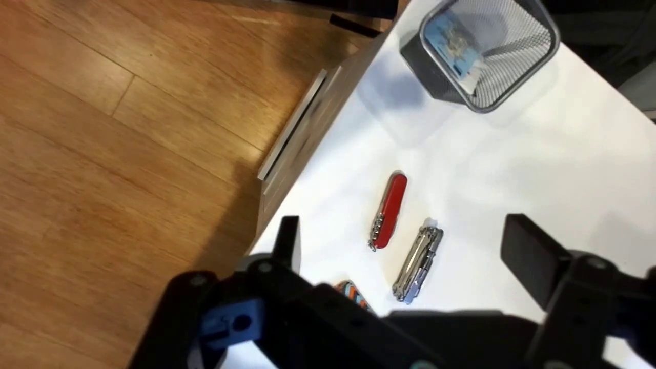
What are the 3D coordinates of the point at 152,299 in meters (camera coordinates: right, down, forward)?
(-0.605, 0.387, 1.285)

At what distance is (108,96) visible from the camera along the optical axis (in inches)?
44.73

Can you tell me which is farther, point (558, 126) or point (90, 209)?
point (90, 209)

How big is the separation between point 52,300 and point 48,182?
39.2 centimetres

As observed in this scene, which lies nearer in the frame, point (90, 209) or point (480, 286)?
point (480, 286)

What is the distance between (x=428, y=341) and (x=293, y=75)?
47.30 inches

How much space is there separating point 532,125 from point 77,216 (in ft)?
4.225

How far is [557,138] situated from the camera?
0.456 m

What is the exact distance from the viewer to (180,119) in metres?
1.182

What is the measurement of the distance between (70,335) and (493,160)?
143.7 centimetres

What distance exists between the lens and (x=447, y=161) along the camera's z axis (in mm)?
440

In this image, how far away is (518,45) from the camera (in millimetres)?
369

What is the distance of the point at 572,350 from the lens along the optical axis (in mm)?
73

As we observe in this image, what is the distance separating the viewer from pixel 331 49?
1.212m

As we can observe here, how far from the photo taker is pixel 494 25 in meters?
0.376

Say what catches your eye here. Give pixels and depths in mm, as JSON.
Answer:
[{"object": "red pocketknife", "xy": [389, 210], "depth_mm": 423}]

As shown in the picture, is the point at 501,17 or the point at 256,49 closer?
the point at 501,17

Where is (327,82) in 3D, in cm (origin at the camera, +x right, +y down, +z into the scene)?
(-0.6, -27.3, 98.6)
